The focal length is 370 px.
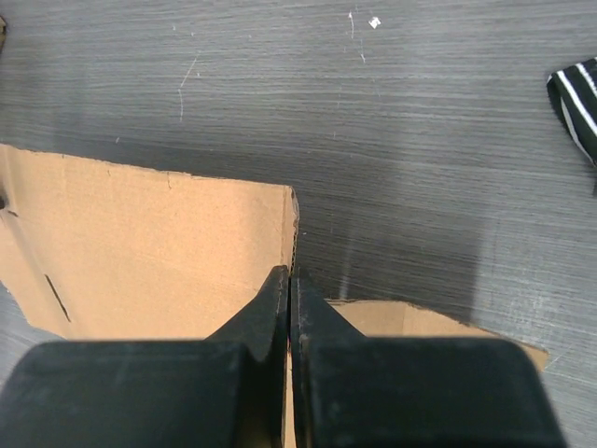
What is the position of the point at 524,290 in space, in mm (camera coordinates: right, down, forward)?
(153, 41, 240)

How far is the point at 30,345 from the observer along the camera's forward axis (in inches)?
17.74

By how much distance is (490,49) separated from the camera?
0.764 ft

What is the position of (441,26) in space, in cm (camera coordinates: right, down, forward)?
(9.9, -13.5, 24.2)

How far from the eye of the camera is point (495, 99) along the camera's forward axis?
0.235 meters

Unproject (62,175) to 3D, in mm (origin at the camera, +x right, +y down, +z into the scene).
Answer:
(-152, -35, 240)

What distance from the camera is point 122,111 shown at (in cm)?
35.5

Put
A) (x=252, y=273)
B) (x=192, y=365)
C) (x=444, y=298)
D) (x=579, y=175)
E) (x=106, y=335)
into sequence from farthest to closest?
(x=106, y=335) > (x=444, y=298) > (x=579, y=175) > (x=252, y=273) > (x=192, y=365)

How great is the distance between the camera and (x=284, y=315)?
9.6 cm

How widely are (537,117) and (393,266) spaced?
133mm

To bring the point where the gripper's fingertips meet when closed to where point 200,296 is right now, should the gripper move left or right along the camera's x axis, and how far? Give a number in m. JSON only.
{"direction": "left", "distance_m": 0.054}

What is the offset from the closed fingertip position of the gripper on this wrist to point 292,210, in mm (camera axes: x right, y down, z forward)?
(2, -26, 26)

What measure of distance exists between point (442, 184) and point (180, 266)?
0.182m

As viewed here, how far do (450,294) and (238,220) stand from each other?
16.3cm

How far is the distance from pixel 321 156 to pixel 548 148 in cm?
15.0

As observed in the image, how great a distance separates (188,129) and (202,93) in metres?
0.033

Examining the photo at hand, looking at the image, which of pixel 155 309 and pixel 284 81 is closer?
pixel 155 309

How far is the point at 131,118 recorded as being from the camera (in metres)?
0.352

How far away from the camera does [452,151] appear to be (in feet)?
0.812

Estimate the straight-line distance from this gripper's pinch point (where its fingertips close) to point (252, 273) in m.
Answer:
0.051

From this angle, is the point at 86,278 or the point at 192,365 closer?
the point at 192,365

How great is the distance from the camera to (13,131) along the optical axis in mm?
421

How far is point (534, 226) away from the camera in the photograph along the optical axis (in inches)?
9.21

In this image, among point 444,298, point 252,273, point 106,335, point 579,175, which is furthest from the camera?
point 106,335

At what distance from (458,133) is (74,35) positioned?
381 millimetres

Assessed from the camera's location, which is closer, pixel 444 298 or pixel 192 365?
pixel 192 365

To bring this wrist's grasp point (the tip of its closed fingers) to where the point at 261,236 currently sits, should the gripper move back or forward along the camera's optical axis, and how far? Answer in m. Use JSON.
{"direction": "forward", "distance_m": 0.037}
